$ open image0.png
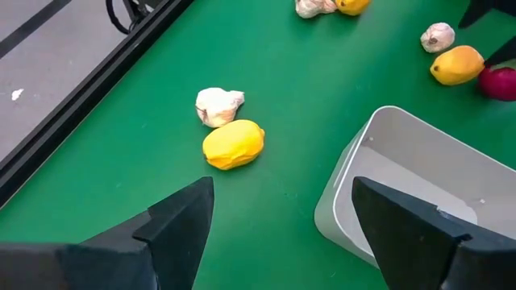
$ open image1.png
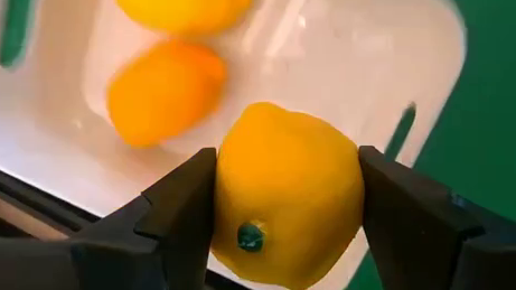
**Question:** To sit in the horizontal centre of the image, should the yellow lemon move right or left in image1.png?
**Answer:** right

